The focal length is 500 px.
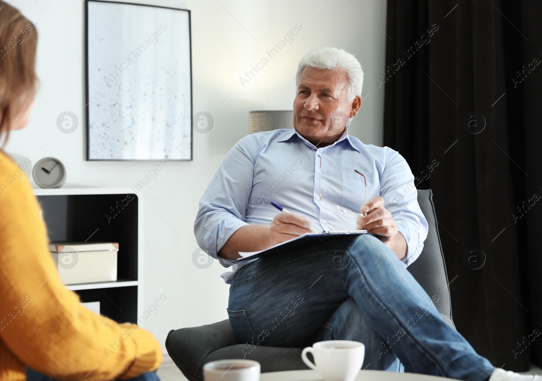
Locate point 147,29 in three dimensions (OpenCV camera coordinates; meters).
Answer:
(-0.63, -0.82, 2.56)

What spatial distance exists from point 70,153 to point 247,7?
126 cm

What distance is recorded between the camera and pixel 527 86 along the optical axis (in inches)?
90.1

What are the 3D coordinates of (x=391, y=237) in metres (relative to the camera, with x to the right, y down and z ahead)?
(0.32, 0.13, 1.35)

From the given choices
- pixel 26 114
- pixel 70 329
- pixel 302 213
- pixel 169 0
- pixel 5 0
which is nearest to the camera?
pixel 70 329

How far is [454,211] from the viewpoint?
8.50ft

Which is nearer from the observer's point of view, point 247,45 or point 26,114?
point 26,114

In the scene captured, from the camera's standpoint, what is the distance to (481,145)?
7.93ft

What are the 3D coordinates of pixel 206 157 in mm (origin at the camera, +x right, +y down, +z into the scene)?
(-352, -177, 2736)

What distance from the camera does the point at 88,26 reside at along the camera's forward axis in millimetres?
2428

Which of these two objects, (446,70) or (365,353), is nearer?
(365,353)

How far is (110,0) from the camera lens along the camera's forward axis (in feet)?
8.19

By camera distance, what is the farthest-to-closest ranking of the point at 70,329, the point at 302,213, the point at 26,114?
the point at 302,213, the point at 26,114, the point at 70,329

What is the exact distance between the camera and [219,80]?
275 centimetres

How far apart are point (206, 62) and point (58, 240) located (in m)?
1.19

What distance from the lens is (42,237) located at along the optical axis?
22.3 inches

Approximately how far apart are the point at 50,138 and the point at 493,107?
2.09 metres

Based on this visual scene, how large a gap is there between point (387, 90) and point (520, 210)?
3.66 ft

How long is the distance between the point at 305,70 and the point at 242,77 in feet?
3.65

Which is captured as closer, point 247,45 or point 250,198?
point 250,198

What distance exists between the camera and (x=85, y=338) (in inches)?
23.0

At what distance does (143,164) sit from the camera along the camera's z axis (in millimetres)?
2580

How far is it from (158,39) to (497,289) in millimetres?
2072
